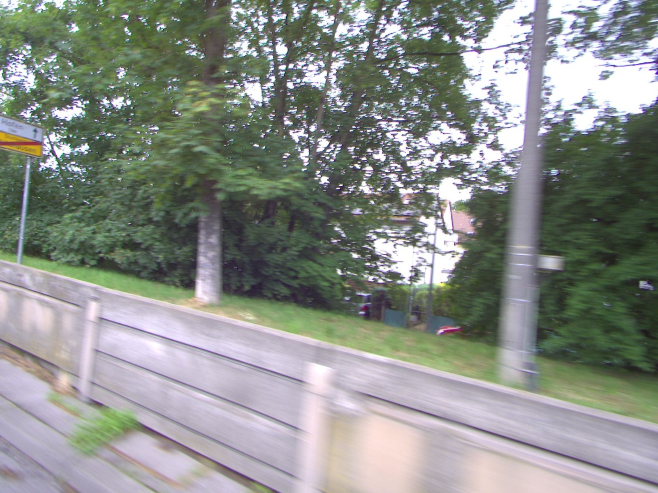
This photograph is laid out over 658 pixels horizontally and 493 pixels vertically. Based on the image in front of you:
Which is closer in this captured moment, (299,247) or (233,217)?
(233,217)

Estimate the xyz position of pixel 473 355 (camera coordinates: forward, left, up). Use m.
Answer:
(6.54, -2.28, -1.68)

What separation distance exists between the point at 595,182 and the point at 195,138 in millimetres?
6248

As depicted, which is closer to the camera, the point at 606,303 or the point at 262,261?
the point at 606,303

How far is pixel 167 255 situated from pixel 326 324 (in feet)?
12.3

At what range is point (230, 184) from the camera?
17.8 ft

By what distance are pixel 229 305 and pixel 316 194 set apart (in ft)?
14.1

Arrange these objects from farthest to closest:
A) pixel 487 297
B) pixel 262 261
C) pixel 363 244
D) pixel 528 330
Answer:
pixel 363 244 > pixel 262 261 > pixel 487 297 > pixel 528 330

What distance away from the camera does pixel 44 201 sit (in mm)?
13606

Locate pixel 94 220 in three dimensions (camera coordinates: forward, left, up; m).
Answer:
(10.71, 6.39, 0.68)

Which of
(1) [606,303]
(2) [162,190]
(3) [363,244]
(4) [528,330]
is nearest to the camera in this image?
(4) [528,330]

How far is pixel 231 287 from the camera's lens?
33.8 ft

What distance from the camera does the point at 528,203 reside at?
4677 mm

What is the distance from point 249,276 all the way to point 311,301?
3.62 m

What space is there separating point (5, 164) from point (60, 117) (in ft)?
6.83

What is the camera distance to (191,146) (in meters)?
5.19

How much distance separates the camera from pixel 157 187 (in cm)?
660

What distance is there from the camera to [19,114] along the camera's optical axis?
423 inches

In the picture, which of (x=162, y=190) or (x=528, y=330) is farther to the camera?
(x=162, y=190)

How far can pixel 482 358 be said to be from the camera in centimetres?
647

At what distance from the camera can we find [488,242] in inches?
341

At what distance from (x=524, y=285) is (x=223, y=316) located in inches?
172

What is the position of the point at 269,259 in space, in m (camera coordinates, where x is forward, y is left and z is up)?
(8.89, 1.32, -0.27)
